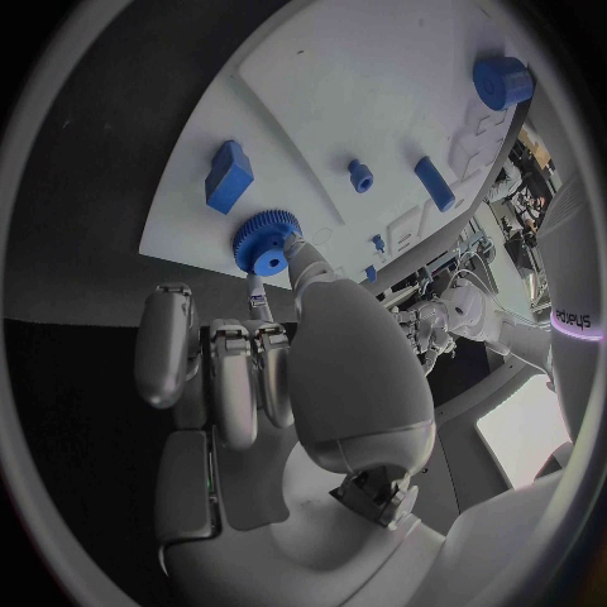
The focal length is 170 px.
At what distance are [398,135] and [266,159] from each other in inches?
3.35

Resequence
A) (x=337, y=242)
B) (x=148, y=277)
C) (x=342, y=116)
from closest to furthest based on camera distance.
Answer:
(x=342, y=116) < (x=148, y=277) < (x=337, y=242)

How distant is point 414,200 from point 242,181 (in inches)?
8.13

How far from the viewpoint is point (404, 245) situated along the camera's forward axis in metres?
0.271

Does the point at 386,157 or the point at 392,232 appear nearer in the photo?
the point at 386,157

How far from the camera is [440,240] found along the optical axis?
0.387 meters

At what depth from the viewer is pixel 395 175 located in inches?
4.20

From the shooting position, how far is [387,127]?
0.071 meters

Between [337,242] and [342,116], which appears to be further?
[337,242]

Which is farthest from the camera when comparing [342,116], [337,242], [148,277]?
[337,242]

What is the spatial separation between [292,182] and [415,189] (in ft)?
0.398

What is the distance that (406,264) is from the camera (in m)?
0.451

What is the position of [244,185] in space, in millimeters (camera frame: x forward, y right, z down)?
(66, -24, -41)

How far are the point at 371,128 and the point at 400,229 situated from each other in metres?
0.170

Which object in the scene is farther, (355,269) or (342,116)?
(355,269)

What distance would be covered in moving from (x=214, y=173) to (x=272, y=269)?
86mm

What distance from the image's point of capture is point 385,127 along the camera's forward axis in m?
0.071

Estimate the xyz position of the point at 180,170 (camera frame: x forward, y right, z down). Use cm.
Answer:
(6.6, -6.2, -5.6)

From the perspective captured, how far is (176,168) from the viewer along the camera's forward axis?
0.065m

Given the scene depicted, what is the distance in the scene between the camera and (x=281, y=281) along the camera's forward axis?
0.219 m

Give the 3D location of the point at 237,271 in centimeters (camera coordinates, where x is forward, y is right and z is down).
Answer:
(16.2, -6.2, -2.5)

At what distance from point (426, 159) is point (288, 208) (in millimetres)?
118

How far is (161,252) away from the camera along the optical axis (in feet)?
0.328
